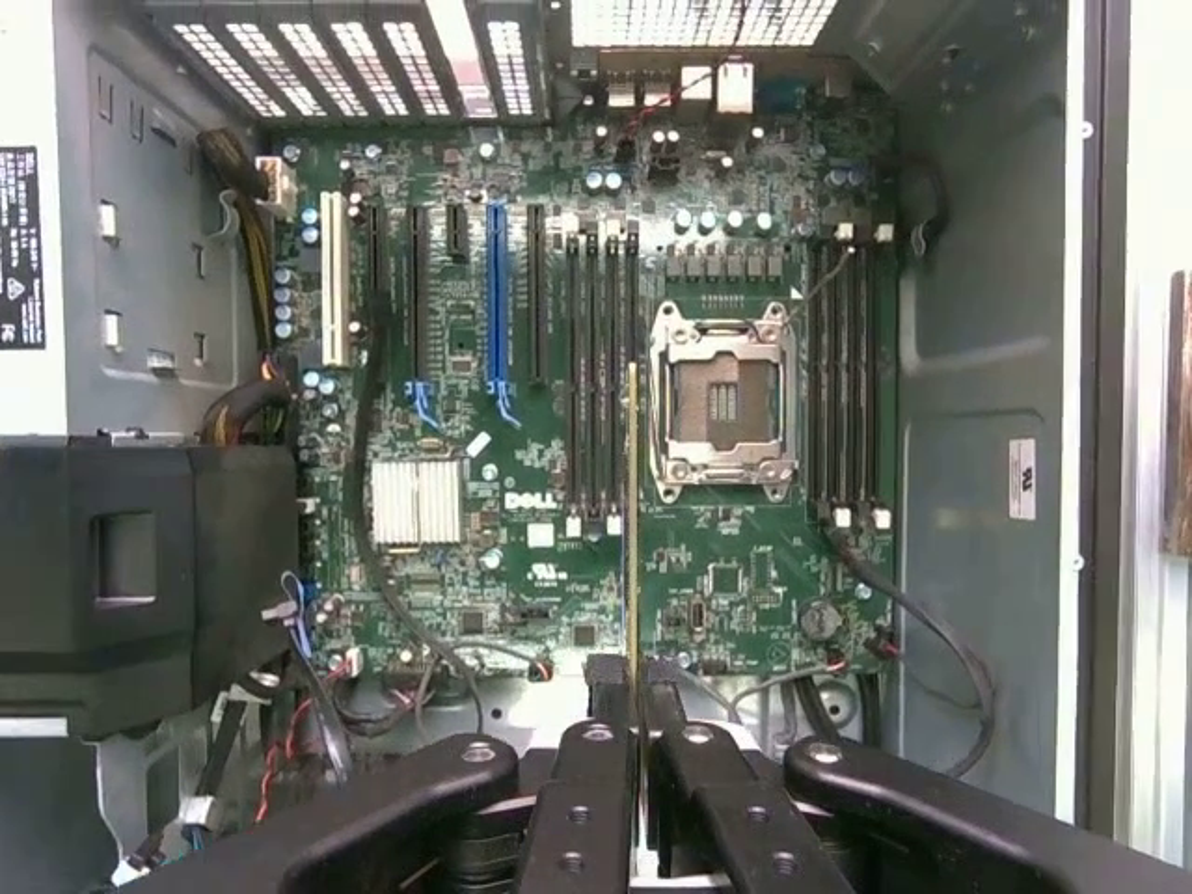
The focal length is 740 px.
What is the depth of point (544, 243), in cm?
37.8
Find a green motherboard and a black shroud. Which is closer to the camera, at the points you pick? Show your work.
Green motherboard: pixel (522, 487), depth ≈ 38.5 cm
Black shroud: pixel (133, 557), depth ≈ 25.3 cm
Depths: 25.3 < 38.5
Answer: black shroud
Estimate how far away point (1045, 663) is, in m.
0.26
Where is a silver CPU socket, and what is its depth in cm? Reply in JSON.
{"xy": [729, 403], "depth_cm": 38.1}
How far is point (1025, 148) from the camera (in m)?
0.28
